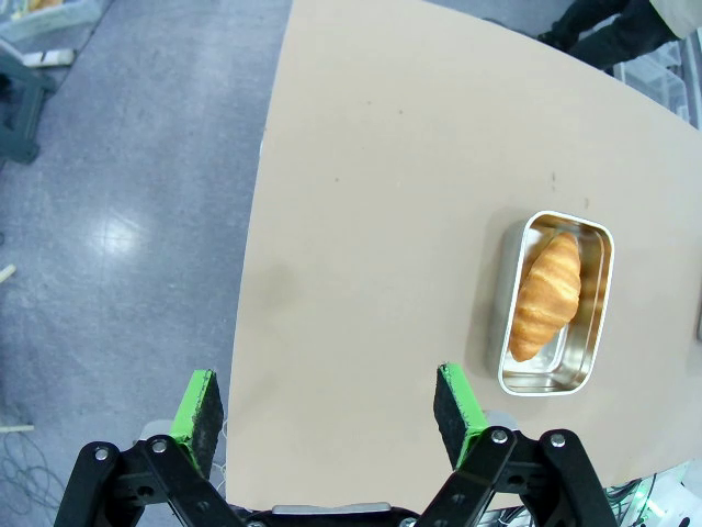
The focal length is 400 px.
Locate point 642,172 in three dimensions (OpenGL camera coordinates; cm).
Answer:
(40.1, 13.3, -41.6)

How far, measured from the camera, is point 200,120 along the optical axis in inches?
46.45

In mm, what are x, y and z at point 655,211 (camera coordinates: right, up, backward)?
(429, 83, -423)

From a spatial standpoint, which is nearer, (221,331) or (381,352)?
(381,352)

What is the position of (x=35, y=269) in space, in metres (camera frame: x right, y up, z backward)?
(-1.111, 0.009, -1.142)

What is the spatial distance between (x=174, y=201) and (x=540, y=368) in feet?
3.749

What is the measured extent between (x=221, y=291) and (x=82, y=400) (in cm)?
70.0

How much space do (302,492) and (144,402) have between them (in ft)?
3.503

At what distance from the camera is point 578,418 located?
43.6 centimetres

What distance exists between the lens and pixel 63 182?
3.721 ft

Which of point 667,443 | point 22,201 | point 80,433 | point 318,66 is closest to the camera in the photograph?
point 318,66

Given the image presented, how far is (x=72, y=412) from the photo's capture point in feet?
3.915

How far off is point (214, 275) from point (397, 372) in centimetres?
94.9

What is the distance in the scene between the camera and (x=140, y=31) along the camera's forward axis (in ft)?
3.683

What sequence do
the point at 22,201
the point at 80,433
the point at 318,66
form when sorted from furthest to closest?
the point at 80,433 → the point at 22,201 → the point at 318,66

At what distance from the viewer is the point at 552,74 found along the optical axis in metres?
0.391

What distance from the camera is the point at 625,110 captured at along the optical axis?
0.406 metres

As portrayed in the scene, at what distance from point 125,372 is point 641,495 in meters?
1.581

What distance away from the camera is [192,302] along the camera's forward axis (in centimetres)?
122.1

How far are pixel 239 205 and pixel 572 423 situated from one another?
108.0 cm

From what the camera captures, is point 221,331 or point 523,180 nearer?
point 523,180

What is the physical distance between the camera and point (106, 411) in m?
1.210

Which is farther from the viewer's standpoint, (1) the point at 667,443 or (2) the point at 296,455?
(1) the point at 667,443
